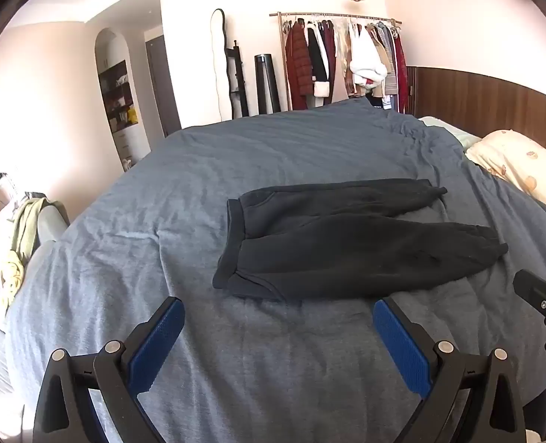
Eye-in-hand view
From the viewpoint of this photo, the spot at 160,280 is 35.5 centimetres away.
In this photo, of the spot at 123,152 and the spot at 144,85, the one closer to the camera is the spot at 144,85.
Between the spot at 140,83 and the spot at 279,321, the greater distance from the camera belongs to the spot at 140,83.
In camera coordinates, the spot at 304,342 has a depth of 23.4 centimetres.
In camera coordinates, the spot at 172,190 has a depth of 66.0 centimetres.
